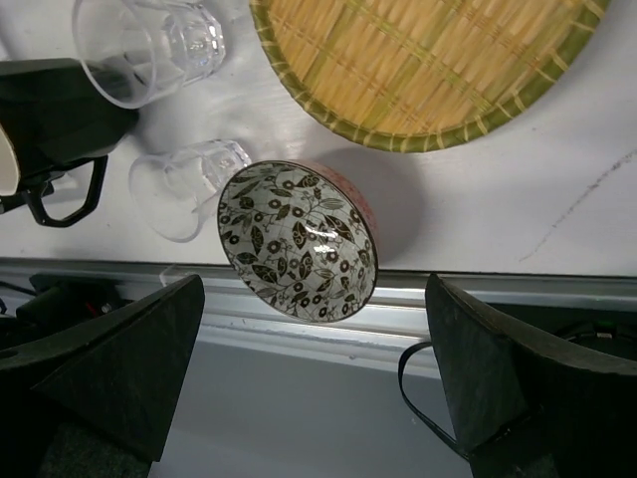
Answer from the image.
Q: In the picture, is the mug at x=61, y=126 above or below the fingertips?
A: In the picture, the mug at x=61, y=126 is above the fingertips.
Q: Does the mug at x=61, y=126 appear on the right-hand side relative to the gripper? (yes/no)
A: no
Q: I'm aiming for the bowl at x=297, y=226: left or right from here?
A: Going by the photo, left.
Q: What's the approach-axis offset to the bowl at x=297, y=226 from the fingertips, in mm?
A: Estimated 103 millimetres.
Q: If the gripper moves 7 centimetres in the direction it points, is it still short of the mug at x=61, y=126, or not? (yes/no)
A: yes
